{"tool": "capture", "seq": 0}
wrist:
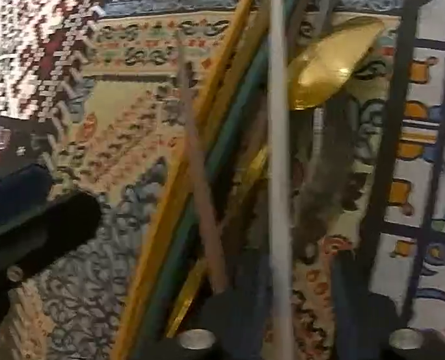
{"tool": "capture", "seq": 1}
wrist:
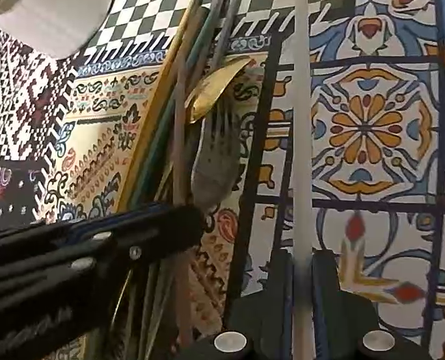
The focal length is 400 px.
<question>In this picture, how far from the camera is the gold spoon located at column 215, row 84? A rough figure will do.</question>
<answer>0.19 m.</answer>
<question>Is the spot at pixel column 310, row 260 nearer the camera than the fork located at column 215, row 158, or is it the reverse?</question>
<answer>The spot at pixel column 310, row 260.</answer>
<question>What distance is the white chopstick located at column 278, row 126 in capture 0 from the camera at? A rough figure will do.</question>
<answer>0.12 m.</answer>
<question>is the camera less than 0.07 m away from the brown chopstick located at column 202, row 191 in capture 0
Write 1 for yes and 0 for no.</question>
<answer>0</answer>
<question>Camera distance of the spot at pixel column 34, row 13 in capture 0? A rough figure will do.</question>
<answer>0.26 m.</answer>
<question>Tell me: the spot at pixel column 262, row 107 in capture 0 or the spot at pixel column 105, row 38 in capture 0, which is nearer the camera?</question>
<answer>The spot at pixel column 262, row 107 in capture 0.</answer>
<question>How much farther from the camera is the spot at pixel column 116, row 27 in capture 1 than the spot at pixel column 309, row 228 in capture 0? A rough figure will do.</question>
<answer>0.15 m.</answer>
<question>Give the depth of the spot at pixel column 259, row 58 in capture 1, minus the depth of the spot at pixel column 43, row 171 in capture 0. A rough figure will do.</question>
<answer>0.04 m.</answer>
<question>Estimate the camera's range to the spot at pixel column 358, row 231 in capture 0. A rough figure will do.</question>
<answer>0.12 m.</answer>
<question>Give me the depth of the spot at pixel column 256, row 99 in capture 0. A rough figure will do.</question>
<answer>0.14 m.</answer>
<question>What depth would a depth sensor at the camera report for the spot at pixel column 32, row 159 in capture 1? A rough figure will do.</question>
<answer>0.29 m.</answer>
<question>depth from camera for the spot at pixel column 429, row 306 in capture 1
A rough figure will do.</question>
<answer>0.13 m.</answer>
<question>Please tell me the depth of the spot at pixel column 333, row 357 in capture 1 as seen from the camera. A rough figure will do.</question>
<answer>0.07 m.</answer>
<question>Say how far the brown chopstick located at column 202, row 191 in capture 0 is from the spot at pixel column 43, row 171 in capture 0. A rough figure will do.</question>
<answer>0.07 m.</answer>
